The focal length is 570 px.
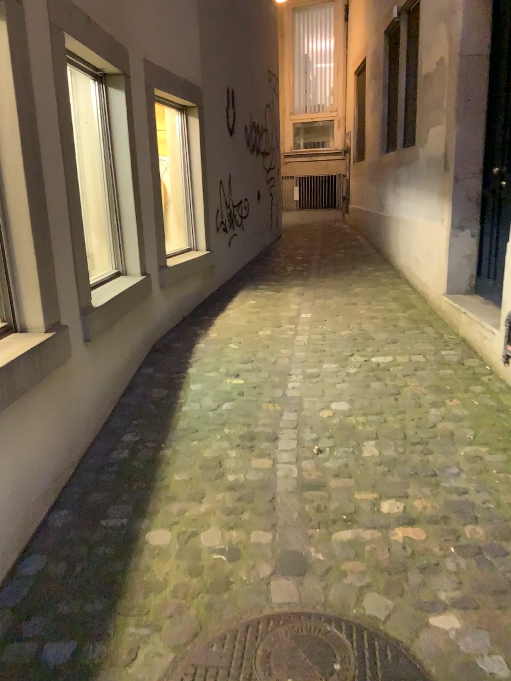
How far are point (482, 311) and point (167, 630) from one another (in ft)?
9.37

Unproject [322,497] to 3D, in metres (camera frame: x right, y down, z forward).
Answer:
(0.26, 0.63, 2.16)

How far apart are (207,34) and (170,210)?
5.80ft

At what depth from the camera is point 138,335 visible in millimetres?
3453

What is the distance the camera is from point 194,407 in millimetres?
2912

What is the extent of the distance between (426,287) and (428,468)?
8.25 feet

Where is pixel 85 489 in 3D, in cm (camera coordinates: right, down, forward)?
(-67, 62, 225)

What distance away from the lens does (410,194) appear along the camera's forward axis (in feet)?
15.9

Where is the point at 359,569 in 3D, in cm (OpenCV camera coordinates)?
(33, 75, 180)

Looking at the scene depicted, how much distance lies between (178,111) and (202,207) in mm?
777

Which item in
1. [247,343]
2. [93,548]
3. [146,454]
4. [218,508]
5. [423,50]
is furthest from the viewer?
[423,50]

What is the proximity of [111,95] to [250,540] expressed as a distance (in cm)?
269

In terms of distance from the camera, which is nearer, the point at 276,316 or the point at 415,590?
the point at 415,590

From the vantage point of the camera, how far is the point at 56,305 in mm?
2281

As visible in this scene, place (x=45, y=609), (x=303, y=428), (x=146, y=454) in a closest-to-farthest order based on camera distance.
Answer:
1. (x=45, y=609)
2. (x=146, y=454)
3. (x=303, y=428)

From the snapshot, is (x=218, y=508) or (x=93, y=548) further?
(x=218, y=508)

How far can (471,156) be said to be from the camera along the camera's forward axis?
393cm

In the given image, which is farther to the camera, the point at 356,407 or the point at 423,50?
the point at 423,50

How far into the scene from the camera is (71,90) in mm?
2963

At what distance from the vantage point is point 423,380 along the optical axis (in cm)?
309

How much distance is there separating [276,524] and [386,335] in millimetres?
2075

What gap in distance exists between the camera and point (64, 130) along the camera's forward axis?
91.5 inches

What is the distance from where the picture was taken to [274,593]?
1.72m
